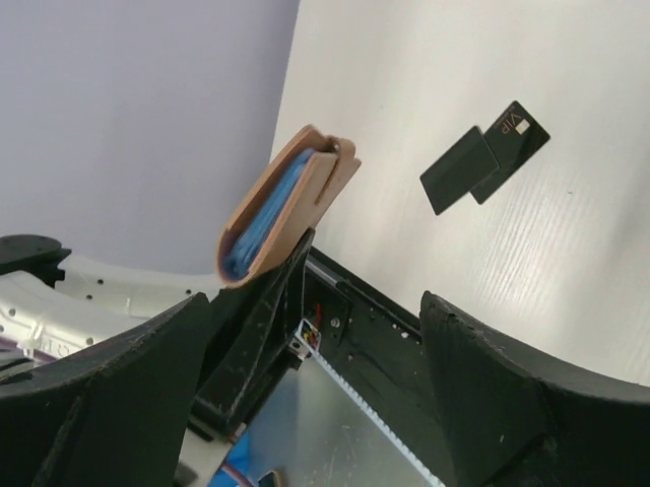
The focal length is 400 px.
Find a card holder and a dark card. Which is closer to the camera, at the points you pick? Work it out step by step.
Card holder: at (330, 166), depth ≈ 19.5 cm
Dark card: at (515, 136), depth ≈ 35.5 cm
Comparison: 19.5 < 35.5
Closer: card holder
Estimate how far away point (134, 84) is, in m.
0.673
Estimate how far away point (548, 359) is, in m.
0.087
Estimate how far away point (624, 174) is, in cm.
28.5
